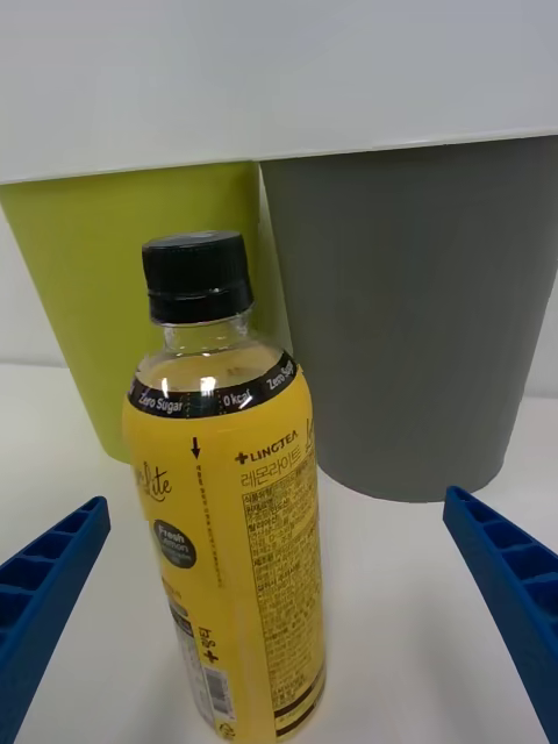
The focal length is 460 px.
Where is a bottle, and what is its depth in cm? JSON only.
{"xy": [226, 510], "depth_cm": 13.3}
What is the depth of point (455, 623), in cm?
23.6
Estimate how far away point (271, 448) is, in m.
0.131
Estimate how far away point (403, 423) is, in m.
0.294
